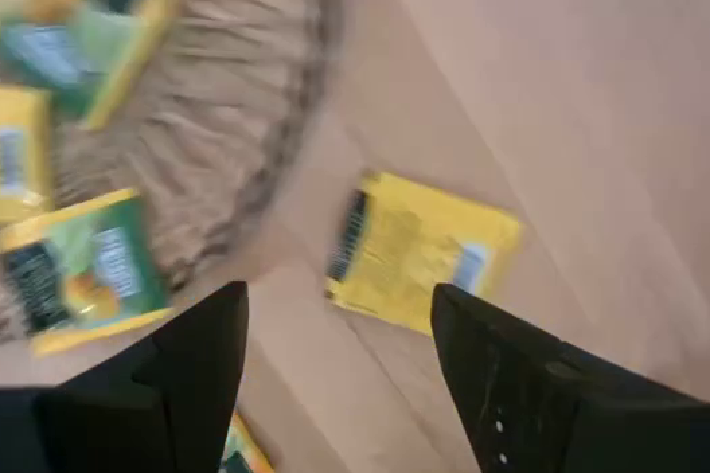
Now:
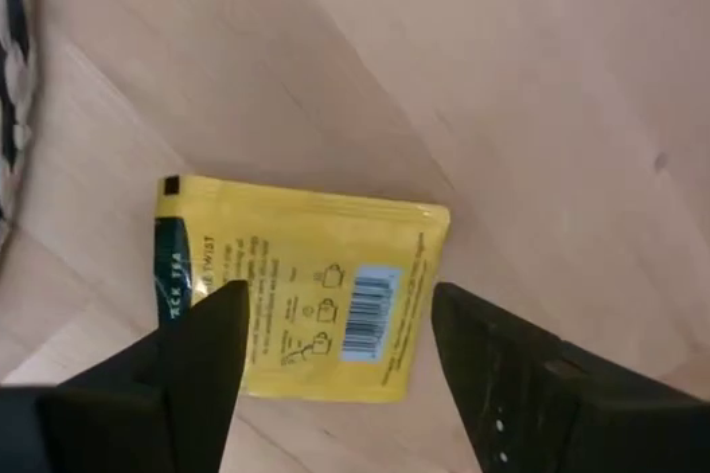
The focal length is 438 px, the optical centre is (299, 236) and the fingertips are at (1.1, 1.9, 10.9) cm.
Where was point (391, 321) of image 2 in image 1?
[477, 283]
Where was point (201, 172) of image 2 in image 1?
[389, 172]
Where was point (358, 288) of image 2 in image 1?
[462, 256]
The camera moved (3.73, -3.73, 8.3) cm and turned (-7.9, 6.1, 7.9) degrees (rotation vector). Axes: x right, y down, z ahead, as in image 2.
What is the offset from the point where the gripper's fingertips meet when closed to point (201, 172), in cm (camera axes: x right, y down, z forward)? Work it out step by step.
Match in image 1: (389, 172)
Lens distortion: small
Corrected for the turn = (389, 172) rotated by (7.9, -6.1, -7.9) degrees = (329, 101)
Shift in x = 329 - 201 = 128 px
Pixels from centre = 329 - 299 = 30 px
Depth = (focal length × move right - pixels from centre × move ahead) / shift = (438 × 3.73 - 30 × 8.3) / 128 = (1633.74 - 249) / 128 = 1384.74 / 128 = 10.8 cm
Right of the camera = (x - centre x) × depth / focal length = (201 - 299) × 10.8 / 438 = -2.4 cm
Down from the camera = (y - centre y) × depth / focal length = (172 - 236) × 10.8 / 438 = -1.6 cm
From the fingertips = (right, down, depth) - fingertips = (-2.4, -1.6, 10.8) - (1.1, 1.9, 10.9) = (-3.5, -3.5, -0.1) cm
Would the fingertips close on that exact spot? no
